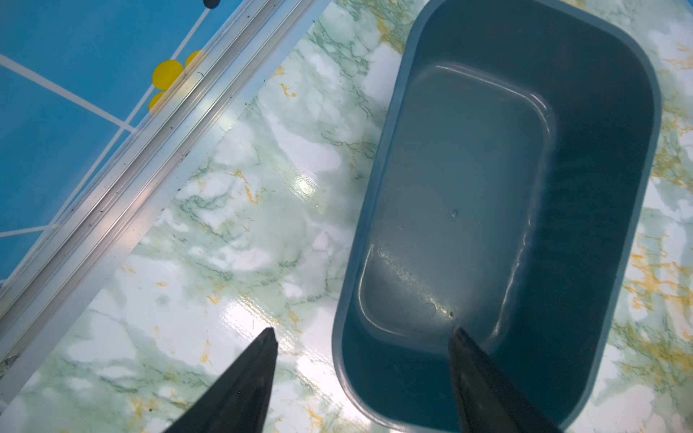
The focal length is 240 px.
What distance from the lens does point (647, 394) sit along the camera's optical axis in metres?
0.23

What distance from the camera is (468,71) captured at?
0.20m

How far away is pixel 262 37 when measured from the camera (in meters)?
0.19

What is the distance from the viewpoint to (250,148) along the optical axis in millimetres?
187

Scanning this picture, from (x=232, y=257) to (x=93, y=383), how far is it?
0.13m

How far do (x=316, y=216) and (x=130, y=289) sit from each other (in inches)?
5.81

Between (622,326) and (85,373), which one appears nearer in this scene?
(85,373)

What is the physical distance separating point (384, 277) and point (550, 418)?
0.428 feet

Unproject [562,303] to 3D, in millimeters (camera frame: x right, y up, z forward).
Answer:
(143, -69, 173)

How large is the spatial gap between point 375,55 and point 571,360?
0.24 m

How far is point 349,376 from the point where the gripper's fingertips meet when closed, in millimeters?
60

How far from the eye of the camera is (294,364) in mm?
196

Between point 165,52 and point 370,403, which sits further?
point 165,52

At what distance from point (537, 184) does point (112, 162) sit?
0.35m

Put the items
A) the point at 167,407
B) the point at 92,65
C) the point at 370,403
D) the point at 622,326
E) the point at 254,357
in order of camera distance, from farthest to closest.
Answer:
the point at 622,326
the point at 167,407
the point at 92,65
the point at 370,403
the point at 254,357

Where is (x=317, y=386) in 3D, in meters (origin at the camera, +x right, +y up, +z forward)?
(-0.036, -0.142, 0.199)

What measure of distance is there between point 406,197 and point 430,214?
0.03 m

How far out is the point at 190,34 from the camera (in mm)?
201

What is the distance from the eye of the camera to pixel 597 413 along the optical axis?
22.5 cm

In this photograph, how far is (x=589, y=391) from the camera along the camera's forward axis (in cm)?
14.8

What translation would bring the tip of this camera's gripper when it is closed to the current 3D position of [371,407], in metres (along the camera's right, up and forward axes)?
(0.006, -0.058, 0.042)

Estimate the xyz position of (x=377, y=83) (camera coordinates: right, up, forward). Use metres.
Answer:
(0.013, 0.089, 0.196)

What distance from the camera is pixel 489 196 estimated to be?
0.685 feet

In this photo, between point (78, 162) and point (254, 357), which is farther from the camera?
point (78, 162)

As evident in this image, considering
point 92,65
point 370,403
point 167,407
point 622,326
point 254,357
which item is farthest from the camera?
point 622,326

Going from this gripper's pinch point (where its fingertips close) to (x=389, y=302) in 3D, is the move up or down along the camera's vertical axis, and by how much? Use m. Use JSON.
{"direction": "down", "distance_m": 0.028}

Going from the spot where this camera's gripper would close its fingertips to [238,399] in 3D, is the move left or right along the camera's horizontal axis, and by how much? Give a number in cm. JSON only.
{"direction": "left", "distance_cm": 3.3}
